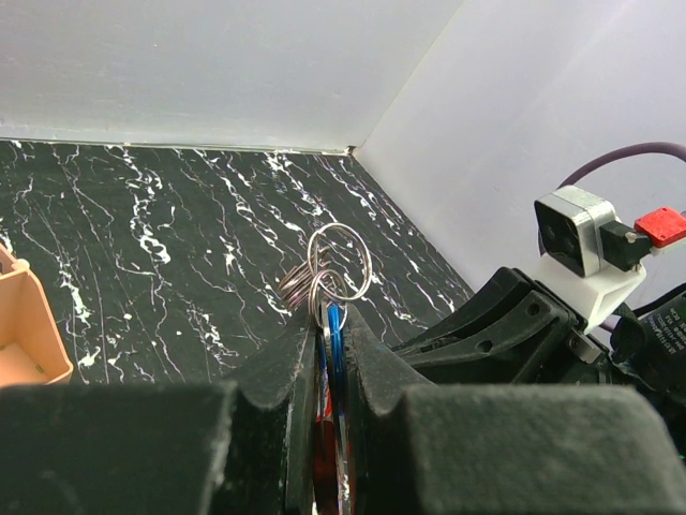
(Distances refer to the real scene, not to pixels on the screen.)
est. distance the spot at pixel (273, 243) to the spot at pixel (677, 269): 612 mm
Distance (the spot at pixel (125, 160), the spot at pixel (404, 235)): 488 mm
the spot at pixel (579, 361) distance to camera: 221 mm
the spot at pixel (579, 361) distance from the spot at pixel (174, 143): 583 mm
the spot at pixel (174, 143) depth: 614 mm
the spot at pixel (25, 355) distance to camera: 321 mm
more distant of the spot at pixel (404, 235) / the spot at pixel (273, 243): The spot at pixel (404, 235)
